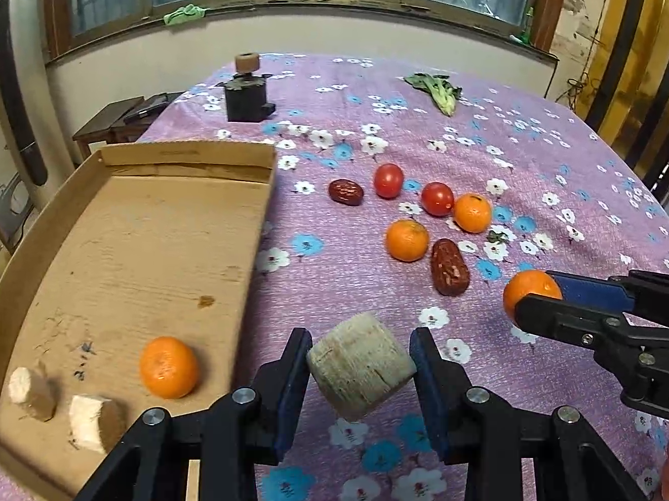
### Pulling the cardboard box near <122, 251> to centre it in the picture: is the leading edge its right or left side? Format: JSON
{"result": "right"}

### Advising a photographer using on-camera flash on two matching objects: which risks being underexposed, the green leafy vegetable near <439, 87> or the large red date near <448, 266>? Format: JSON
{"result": "the green leafy vegetable"}

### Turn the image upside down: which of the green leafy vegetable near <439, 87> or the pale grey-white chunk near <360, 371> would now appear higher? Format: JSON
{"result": "the pale grey-white chunk"}

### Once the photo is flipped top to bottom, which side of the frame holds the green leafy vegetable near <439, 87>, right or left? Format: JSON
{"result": "right"}

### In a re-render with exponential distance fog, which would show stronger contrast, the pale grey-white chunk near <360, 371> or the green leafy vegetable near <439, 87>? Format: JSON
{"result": "the pale grey-white chunk"}

